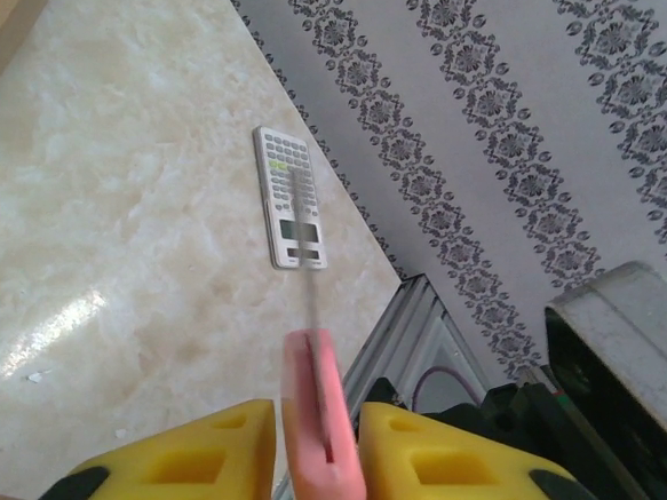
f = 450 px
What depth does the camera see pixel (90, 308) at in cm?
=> 33.5
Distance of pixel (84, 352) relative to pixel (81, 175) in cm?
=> 14.4
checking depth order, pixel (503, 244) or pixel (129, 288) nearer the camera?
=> pixel (129, 288)
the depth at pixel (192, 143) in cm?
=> 45.7
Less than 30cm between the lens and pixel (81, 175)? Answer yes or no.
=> no
